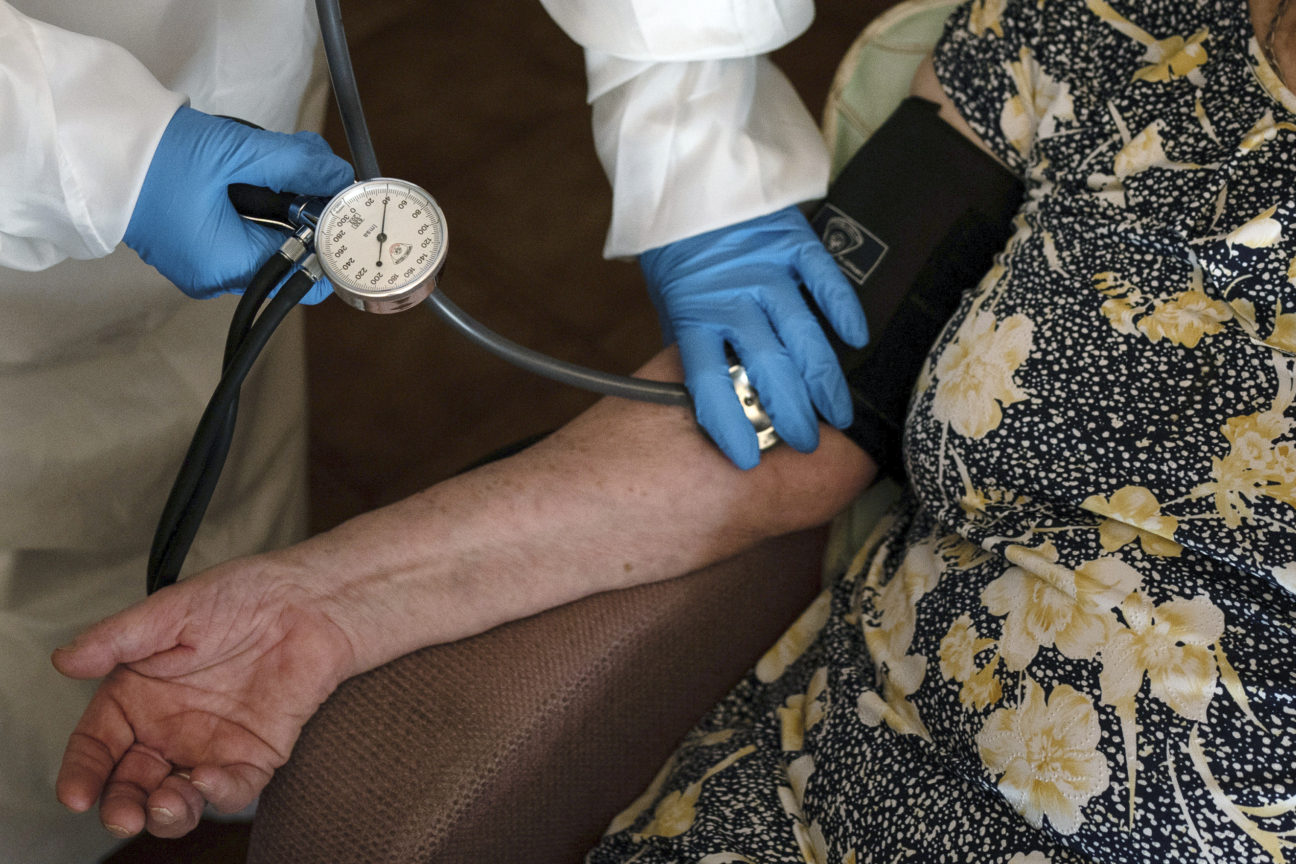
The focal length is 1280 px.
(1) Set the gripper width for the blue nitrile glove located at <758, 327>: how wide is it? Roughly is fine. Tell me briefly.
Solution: Roughly 9 centimetres.
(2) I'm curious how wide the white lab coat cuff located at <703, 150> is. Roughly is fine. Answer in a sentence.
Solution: I'd estimate 10 centimetres.
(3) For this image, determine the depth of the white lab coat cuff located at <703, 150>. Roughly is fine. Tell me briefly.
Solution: 63 centimetres or so.
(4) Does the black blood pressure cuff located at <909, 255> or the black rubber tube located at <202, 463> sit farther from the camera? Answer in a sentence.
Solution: The black blood pressure cuff is farther.
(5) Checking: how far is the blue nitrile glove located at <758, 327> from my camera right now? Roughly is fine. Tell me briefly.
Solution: 61 centimetres or so.
